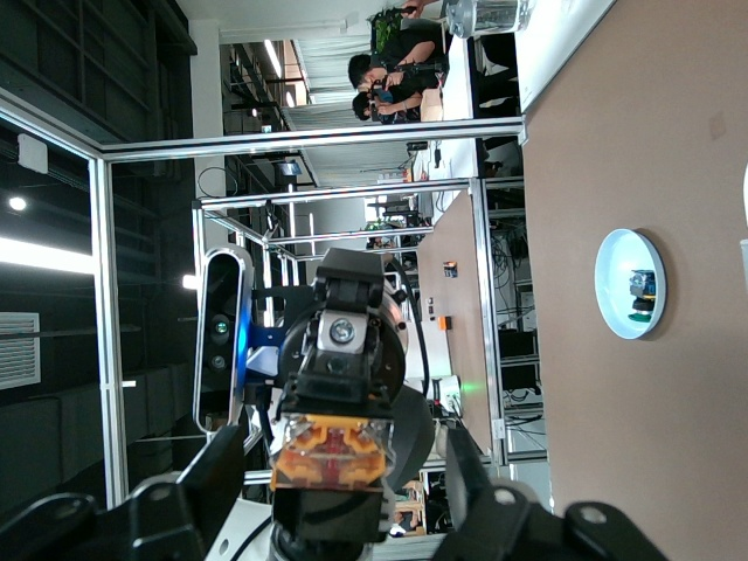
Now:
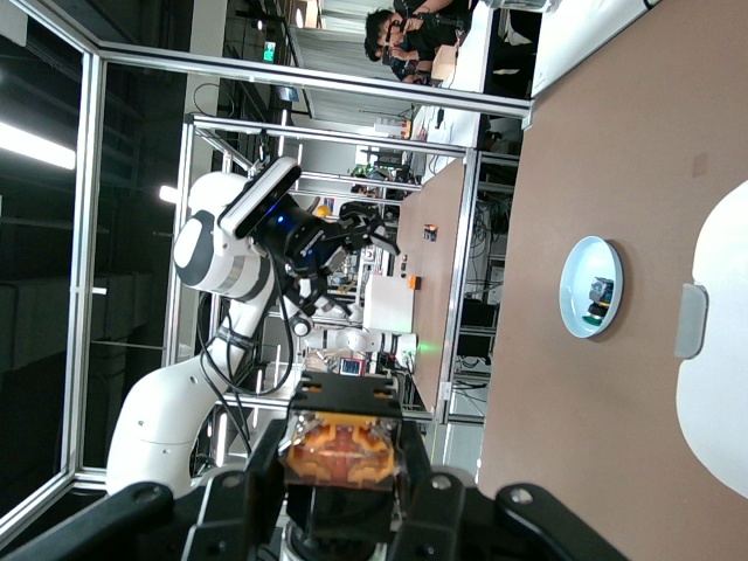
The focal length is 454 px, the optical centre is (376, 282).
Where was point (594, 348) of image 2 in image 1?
[649, 348]
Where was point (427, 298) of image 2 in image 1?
[460, 336]
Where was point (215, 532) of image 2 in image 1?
on the gripper
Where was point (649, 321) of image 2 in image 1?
[705, 304]
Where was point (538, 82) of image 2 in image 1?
[525, 97]
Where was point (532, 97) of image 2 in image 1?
[522, 113]
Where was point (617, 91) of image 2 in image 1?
[607, 81]
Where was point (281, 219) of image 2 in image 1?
moved
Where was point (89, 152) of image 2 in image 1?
[103, 252]
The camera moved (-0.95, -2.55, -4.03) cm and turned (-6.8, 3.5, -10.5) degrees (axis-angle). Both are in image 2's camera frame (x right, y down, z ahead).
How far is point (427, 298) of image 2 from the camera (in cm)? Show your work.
Match in image 1: (460, 336)
Lens distortion: small
With the camera's turn undone = (460, 336) rotated by (6.8, -3.5, 10.5) degrees = (425, 294)
Disparity in y = 294 - 298 = -4 px, too small to triangulate
Depth by eye: about 252.8 cm
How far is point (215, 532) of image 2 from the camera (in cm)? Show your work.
Match in image 1: it moves with the camera, so can't triangulate
Depth by eye: about 9.2 cm
